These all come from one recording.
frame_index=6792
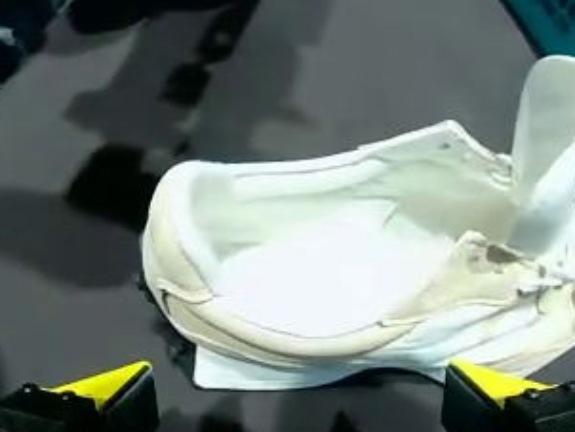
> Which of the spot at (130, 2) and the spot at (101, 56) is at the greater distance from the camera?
spot at (130, 2)
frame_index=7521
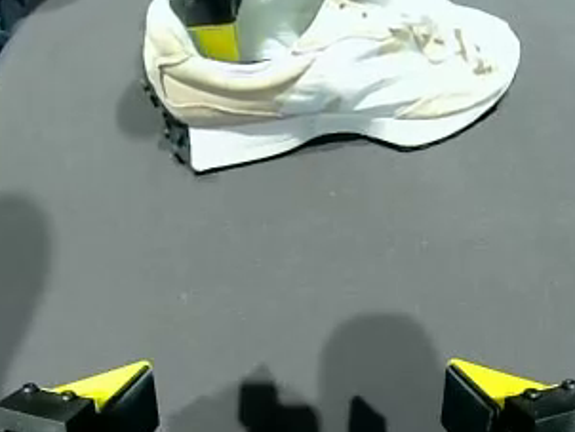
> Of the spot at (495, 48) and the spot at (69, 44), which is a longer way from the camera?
spot at (69, 44)
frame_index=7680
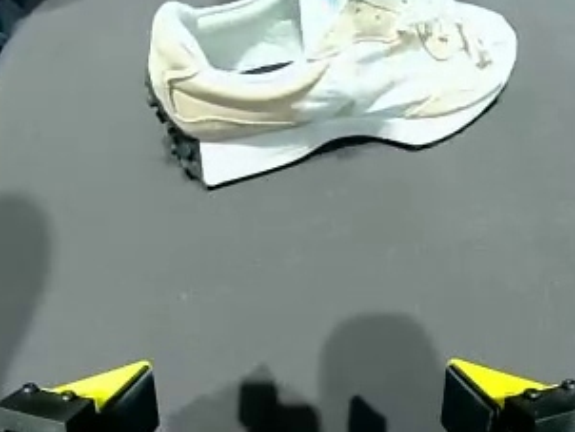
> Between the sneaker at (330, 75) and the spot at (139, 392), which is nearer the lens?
spot at (139, 392)
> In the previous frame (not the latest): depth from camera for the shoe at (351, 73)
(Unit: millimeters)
229
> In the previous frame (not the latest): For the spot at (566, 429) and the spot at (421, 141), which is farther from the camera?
spot at (421, 141)
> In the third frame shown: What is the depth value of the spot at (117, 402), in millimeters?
87
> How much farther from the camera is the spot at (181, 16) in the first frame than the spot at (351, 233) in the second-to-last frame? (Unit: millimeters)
129
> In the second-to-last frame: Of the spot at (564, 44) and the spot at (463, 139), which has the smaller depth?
spot at (463, 139)
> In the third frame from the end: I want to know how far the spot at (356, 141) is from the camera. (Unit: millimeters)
303
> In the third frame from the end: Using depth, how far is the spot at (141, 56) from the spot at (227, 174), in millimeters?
270
